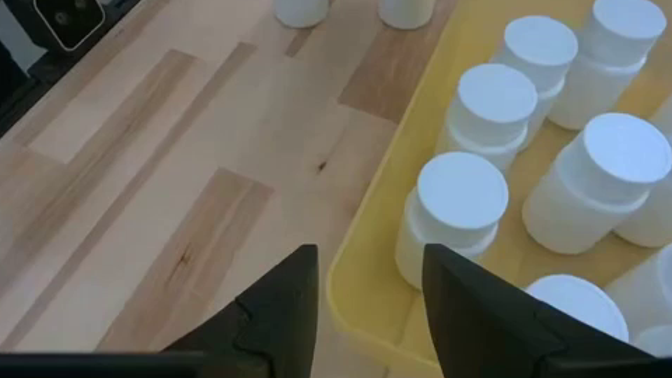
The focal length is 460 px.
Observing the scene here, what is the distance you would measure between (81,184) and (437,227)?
21.0 centimetres

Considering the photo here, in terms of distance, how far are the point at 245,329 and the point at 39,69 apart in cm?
32.7

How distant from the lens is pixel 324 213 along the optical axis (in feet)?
0.84

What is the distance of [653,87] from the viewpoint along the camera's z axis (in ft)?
0.98

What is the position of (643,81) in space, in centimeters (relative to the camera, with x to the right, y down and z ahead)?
(20.3, -7.1, 30.1)

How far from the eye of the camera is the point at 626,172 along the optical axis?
0.598ft

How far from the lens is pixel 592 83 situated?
246 millimetres

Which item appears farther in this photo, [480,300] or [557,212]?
[557,212]

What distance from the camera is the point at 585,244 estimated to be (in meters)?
0.23

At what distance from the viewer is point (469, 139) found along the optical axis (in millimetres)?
211

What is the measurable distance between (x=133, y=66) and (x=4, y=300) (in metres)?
0.17

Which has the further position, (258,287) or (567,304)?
(567,304)

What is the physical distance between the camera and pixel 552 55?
0.22 meters

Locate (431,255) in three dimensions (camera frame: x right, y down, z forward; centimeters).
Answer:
(2.1, 1.4, 10.0)

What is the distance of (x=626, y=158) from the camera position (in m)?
0.19

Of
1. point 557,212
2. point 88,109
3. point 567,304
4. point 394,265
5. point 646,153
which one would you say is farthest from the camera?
point 88,109

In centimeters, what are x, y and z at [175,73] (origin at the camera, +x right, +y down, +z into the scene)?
(-11.0, -8.0, 31.1)

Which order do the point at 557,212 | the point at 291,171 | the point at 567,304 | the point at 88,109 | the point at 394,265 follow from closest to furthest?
the point at 567,304, the point at 557,212, the point at 394,265, the point at 291,171, the point at 88,109

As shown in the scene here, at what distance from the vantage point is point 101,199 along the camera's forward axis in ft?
0.85

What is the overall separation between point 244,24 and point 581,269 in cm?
27.3

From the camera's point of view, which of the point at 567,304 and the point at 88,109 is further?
the point at 88,109

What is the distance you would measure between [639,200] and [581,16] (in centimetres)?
15.1

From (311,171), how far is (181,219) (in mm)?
79
